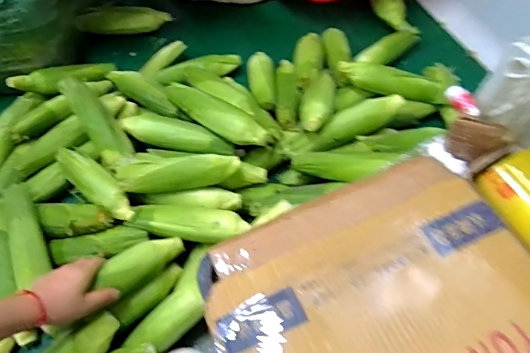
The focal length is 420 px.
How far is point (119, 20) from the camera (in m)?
0.971
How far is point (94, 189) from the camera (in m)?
0.698
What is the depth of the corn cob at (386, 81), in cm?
81.9
